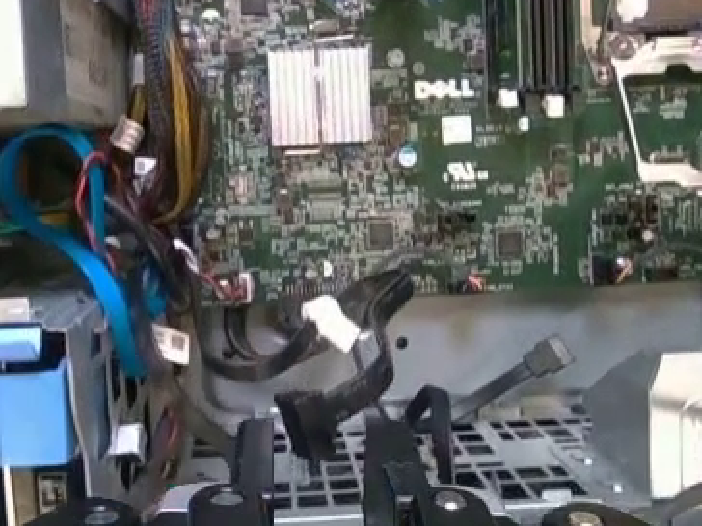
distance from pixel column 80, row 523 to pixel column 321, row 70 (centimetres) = 25
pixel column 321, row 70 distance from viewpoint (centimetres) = 32
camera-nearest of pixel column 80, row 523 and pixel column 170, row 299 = pixel column 80, row 523
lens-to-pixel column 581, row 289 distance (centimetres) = 37
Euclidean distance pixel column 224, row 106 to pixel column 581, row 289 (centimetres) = 19
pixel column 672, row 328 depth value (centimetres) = 38
